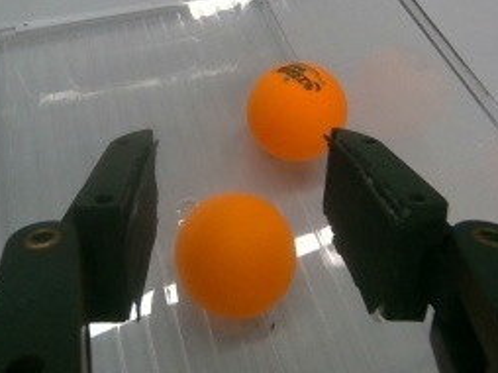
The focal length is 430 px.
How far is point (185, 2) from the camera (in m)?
0.24
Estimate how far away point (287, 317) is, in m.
0.16
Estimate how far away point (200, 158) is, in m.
0.19
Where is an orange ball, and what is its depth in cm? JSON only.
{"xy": [297, 108], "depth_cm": 16.0}
